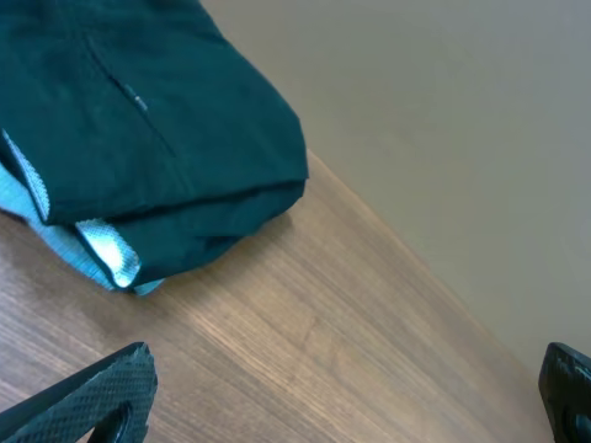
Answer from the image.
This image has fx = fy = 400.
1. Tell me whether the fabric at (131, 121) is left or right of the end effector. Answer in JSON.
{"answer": "left"}
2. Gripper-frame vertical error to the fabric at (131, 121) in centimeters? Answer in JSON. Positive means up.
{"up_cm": 1.6}
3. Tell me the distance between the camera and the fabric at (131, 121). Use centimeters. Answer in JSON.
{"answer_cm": 26.6}
